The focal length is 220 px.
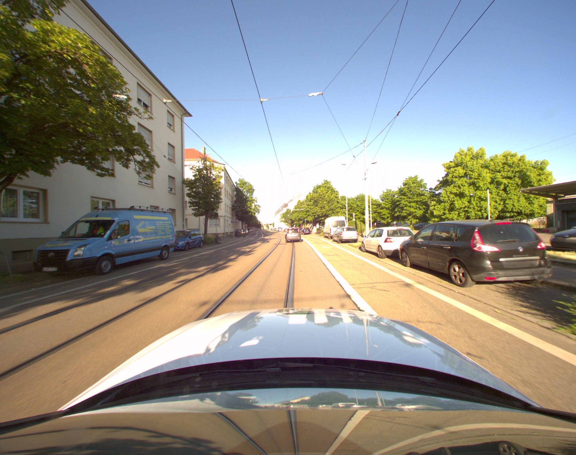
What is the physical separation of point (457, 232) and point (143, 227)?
40.5 feet

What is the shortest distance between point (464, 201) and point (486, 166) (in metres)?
6.54

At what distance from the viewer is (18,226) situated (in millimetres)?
9465

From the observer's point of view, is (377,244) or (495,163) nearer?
(377,244)

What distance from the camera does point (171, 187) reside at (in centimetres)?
2172

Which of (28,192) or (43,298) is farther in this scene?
(28,192)

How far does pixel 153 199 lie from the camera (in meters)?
18.5

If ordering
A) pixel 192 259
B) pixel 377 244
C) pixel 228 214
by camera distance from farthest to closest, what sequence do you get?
pixel 228 214 → pixel 192 259 → pixel 377 244

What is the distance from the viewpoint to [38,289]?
6.43 m

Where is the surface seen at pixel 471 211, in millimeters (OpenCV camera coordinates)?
(27987, -2333, 33679)

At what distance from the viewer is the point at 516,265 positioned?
4693 millimetres

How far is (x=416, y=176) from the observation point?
1826 inches

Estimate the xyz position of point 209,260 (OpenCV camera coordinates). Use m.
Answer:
(-4.09, 1.70, 10.69)

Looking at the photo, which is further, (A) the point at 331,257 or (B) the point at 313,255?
(B) the point at 313,255

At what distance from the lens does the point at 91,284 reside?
6672mm

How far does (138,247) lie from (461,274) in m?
12.1

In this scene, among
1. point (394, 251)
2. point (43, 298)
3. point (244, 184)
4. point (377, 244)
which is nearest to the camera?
point (43, 298)

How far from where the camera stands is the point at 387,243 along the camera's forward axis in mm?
9702

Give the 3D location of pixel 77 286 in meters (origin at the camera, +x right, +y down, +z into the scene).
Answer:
(-6.39, 1.78, 6.41)

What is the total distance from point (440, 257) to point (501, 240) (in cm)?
140

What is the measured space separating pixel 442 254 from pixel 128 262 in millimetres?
11793

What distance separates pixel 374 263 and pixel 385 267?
2.55 feet

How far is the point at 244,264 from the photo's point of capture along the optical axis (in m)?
9.08
